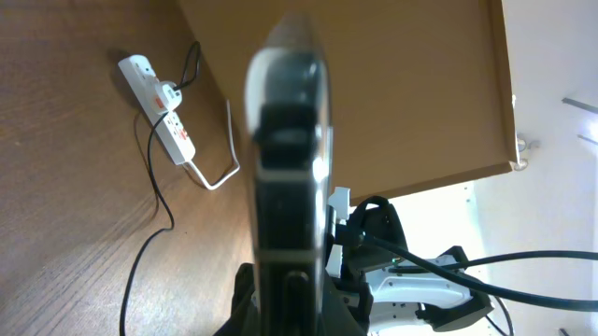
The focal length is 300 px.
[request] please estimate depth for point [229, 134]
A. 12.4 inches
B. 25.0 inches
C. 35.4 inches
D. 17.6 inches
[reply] C.
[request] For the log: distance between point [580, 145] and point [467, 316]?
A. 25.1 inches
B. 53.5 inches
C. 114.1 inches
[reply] C.
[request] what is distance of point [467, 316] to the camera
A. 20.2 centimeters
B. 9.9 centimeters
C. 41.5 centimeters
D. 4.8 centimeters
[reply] C.
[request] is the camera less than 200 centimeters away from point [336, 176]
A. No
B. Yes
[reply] B.
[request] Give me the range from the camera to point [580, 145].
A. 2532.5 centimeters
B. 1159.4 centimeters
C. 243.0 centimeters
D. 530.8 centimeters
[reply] C.
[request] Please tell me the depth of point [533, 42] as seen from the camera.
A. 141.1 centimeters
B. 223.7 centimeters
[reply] B.
